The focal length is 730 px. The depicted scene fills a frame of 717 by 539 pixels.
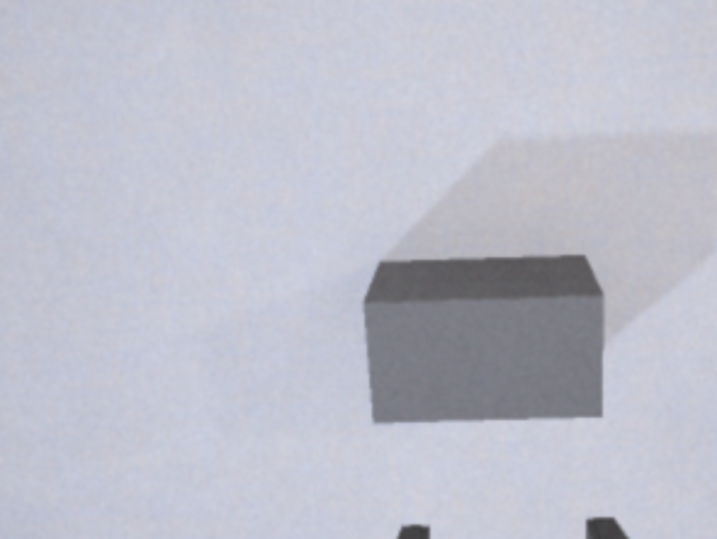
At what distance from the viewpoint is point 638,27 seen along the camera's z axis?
20.0 cm

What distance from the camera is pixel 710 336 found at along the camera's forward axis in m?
0.23

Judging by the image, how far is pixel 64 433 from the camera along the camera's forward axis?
0.900 feet

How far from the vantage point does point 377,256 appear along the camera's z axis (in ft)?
0.77

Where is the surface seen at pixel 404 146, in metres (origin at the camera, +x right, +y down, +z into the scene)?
(0.014, -0.038, 0.222)

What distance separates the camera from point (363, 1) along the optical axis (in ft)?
0.69

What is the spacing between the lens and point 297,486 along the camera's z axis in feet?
0.88

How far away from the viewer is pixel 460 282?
21.0 centimetres

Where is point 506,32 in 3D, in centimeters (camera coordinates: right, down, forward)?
(4.4, -7.0, 20.6)

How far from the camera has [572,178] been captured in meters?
0.22

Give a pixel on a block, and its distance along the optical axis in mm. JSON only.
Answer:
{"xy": [484, 338], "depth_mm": 200}
